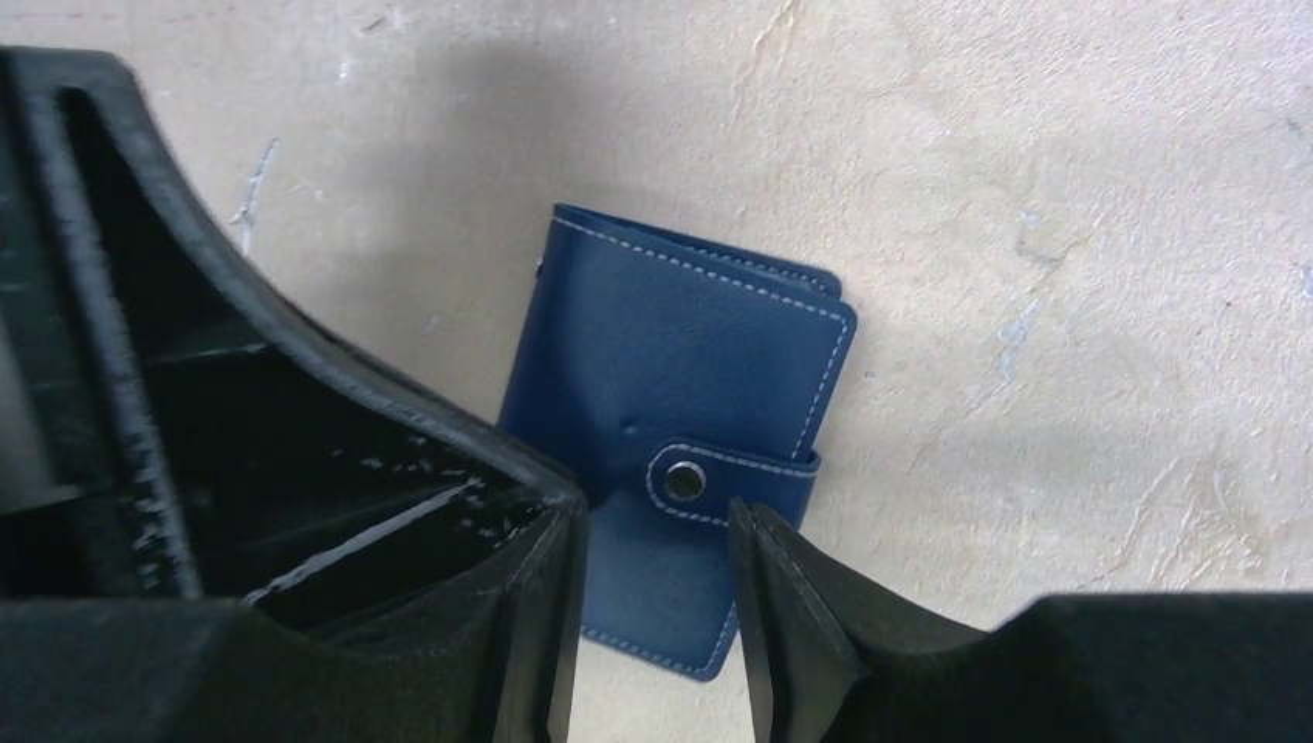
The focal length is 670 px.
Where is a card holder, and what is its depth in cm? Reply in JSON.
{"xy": [686, 341], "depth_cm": 15.9}
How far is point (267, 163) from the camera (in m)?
0.179
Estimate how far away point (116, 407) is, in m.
0.083
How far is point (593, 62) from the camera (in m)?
0.166
